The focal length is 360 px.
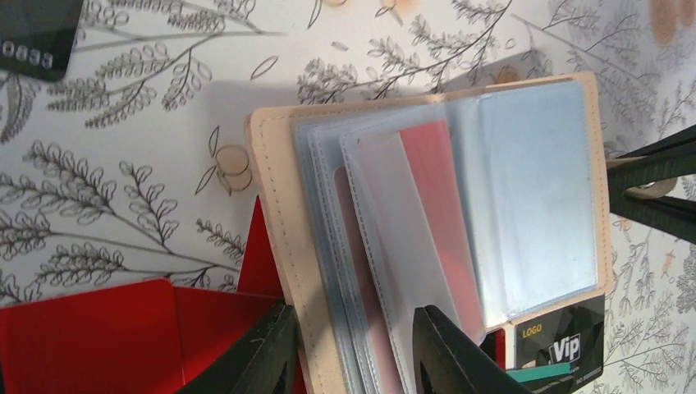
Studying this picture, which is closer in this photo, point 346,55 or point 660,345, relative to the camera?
point 346,55

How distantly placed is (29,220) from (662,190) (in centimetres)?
24.0

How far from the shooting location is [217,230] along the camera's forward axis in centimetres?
10.3

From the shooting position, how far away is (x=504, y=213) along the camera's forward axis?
142 millimetres

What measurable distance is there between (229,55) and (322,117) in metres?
0.033

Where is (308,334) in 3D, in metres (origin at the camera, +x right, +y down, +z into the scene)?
(-0.012, 0.039, 0.099)

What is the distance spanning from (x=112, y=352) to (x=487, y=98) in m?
0.145

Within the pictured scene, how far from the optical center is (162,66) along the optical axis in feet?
0.308

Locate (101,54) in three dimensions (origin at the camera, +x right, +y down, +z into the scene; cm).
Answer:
(-6.2, -3.5, 8.7)

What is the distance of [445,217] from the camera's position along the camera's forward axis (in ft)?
0.405

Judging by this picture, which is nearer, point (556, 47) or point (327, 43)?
point (327, 43)

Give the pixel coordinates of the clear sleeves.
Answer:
(533, 189)

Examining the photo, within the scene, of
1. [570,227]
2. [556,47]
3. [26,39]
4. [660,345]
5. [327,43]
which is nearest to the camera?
[26,39]

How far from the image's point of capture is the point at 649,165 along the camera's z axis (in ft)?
0.525

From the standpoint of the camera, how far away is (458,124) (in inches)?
5.16

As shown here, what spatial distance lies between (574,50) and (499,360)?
0.543 ft

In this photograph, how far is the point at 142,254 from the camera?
0.094m

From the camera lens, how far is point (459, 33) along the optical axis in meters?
0.146
